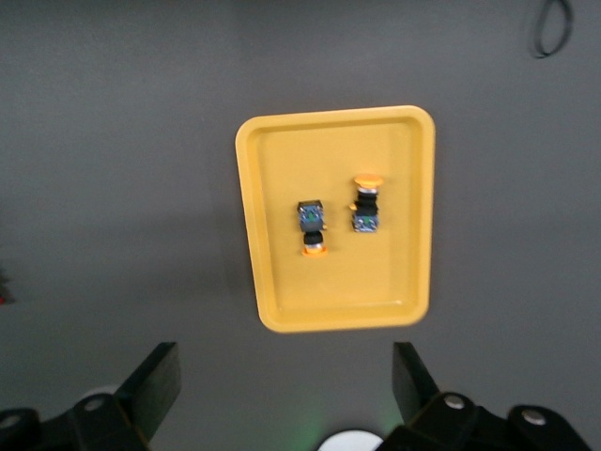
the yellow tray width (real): 26cm
